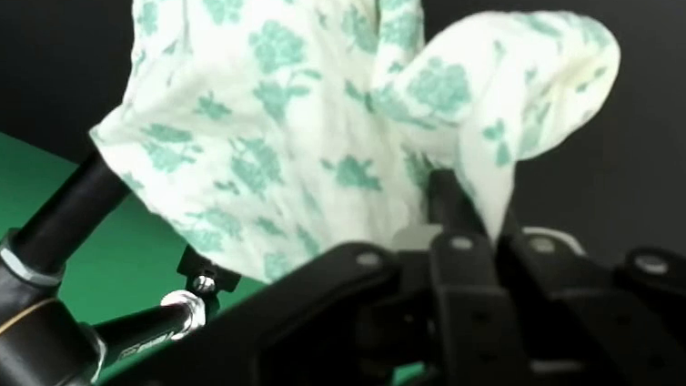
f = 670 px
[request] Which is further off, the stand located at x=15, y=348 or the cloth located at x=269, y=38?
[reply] the stand
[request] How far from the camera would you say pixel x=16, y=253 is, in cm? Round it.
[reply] 26 cm
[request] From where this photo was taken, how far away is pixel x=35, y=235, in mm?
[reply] 261 mm
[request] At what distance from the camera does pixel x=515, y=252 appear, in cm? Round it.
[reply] 13 cm
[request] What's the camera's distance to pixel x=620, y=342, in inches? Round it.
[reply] 4 in
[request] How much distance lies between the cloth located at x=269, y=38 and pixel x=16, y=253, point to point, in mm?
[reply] 164 mm
